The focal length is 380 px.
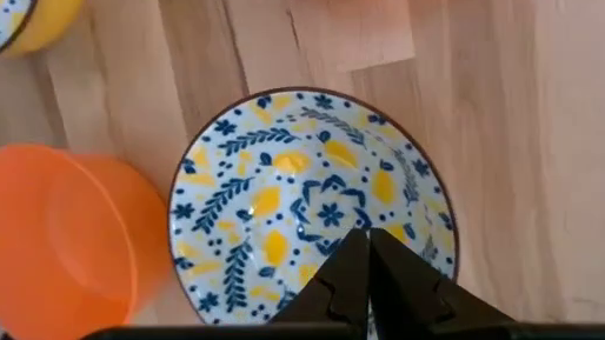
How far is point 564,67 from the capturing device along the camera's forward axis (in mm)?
155

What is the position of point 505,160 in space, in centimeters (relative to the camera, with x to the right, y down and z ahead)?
(9.4, -0.4, 16.9)

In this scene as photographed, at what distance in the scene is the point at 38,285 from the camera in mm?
250

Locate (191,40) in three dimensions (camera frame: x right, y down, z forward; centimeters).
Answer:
(-6.0, -7.0, 21.4)

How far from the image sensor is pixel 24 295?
0.799ft

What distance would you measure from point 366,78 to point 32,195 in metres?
0.215

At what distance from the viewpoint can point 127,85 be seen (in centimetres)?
23.2

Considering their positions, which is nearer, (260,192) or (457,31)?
(457,31)

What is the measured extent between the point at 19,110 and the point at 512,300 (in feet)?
1.030

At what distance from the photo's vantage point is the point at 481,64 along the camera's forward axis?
0.547 ft

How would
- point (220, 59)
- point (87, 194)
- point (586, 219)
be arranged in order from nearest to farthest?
point (586, 219), point (220, 59), point (87, 194)

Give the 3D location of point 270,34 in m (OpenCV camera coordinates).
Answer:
(-0.016, -0.069, 0.198)

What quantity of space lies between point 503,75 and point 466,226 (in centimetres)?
7.2

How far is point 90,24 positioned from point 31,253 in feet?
0.484

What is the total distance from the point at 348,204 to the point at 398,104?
5.5 centimetres

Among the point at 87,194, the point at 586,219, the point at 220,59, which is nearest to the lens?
the point at 586,219

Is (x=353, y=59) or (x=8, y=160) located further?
(x=8, y=160)

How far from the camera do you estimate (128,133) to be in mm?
238

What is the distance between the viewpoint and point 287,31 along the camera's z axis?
0.195 meters

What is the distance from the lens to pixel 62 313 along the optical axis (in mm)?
246

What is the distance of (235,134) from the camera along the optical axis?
6.46 inches

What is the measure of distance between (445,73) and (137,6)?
0.564ft
